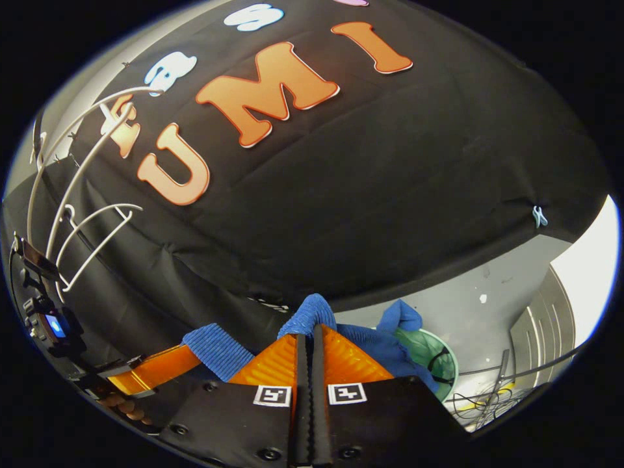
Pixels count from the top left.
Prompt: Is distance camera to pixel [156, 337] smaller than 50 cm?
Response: No.

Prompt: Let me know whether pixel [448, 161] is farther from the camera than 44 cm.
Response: Yes.

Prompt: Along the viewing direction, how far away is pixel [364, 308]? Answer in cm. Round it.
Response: About 119 cm from the camera.

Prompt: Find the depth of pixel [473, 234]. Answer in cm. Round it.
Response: That's 76 cm.

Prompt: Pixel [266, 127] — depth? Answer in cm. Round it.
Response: Its depth is about 55 cm.

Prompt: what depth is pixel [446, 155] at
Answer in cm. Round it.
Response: Pixel [446, 155] sits about 58 cm away.

